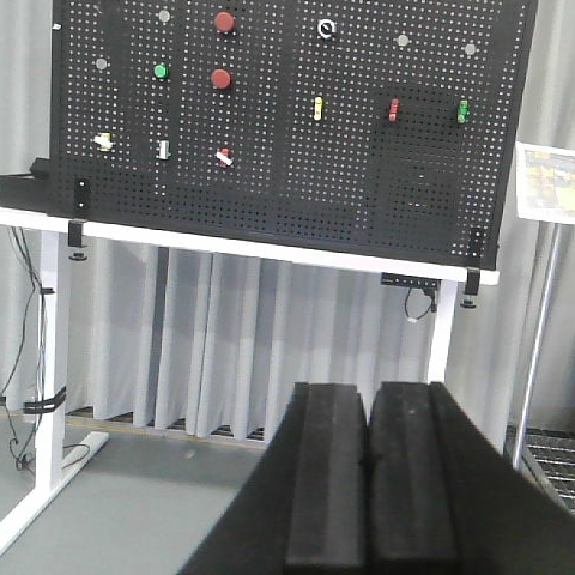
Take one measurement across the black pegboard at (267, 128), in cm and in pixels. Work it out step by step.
Physical span ≈ 99.1 cm
Opposite edges: (52, 123), (514, 134)
Apparent span = √((514 - 52)² + (134 - 123)²) = 462 px
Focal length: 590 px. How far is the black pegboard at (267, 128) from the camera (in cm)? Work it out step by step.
Depth = focal length × physical span / apparent span = 590 × 99.1 / 462 = 126.6 cm
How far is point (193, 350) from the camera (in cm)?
206.0
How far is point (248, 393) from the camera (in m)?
2.087
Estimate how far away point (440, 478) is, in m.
0.086
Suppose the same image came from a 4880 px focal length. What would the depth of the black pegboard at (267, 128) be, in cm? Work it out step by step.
Depth = focal length × physical span / apparent span = 4880 × 99.1 / 462 = 1046.8 cm
